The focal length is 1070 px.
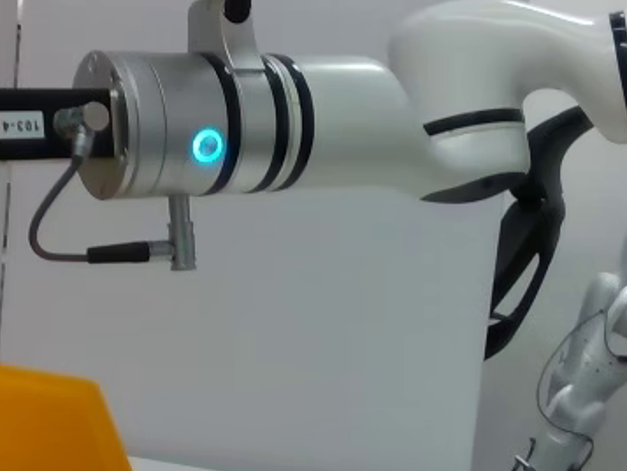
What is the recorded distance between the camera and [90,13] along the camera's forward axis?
0.853 metres

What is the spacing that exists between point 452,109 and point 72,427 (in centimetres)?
25.7

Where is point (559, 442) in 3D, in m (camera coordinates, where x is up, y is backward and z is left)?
(-0.365, -1.907, -0.432)

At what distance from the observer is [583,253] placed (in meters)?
2.449

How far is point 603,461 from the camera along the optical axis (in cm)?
241.8

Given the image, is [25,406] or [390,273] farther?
[390,273]

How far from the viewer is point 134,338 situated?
33.62 inches

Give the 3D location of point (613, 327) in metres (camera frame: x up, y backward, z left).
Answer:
(-0.157, -1.841, -0.504)

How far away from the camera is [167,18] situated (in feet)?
2.770

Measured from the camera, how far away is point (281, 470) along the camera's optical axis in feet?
2.752

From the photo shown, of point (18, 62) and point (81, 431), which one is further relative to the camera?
point (18, 62)

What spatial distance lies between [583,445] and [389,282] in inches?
46.86

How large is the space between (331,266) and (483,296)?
11.7 centimetres

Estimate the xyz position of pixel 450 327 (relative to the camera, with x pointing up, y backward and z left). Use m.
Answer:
(-0.071, -0.821, -0.104)

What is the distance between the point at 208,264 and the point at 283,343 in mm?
87

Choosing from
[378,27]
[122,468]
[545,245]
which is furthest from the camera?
[545,245]

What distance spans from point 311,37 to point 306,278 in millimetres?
183

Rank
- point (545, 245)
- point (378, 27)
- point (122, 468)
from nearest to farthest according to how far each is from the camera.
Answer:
point (122, 468)
point (378, 27)
point (545, 245)

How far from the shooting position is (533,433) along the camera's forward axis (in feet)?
8.112

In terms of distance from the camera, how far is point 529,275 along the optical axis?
236.7 cm

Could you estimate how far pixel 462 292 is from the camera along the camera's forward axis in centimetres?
81.9

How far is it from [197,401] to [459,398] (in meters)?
0.206
